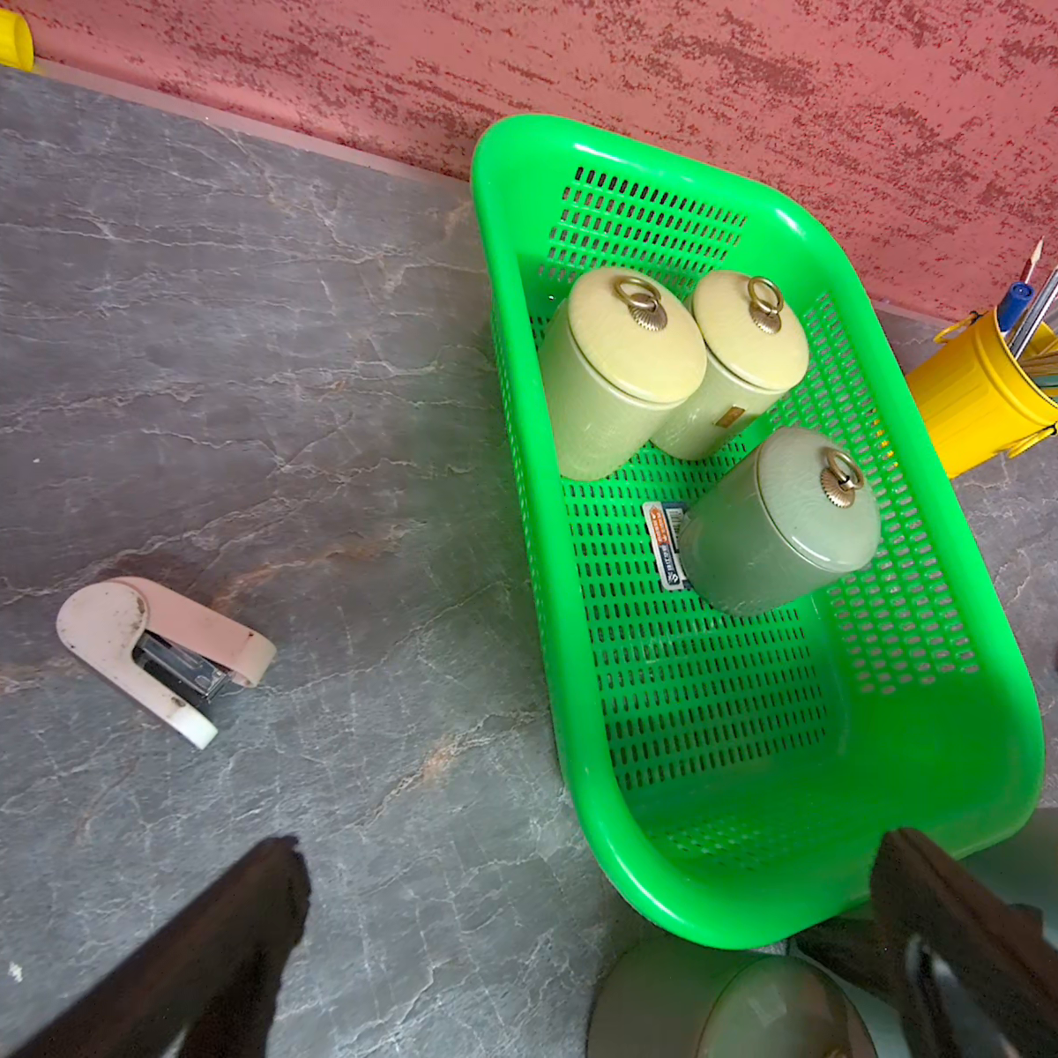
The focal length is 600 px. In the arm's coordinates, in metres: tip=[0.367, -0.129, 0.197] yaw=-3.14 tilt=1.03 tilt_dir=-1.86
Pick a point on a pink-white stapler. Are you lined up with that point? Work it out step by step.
Pink-white stapler: at (160, 658)
Where the gripper would land if lowered vertically: (395, 865)
Offset right in the picture ≈ -0.099 m
Offset up in the picture ≈ 0.064 m
Picture right, in the arm's axes = (cos(yaw), sin(yaw)) = (cos(-3.14), sin(-3.14)) = (-1.000, -0.002)
Picture up, in the arm's axes = (-sin(yaw), cos(yaw)) = (0.002, -1.000)
Move = offset right × picture right + offset up × picture up = -0.099 × (-1.000, -0.002) + 0.064 × (0.002, -1.000) = (0.099, -0.064) m
Goal = tip + move = (0.367, -0.129) + (0.099, -0.064) = (0.466, -0.193) m
Distance to move = √(0.099² + (-0.064)²) = 0.118 m
Lined up (within 0.02 m)? 0.118 ≥ 0.02, so no
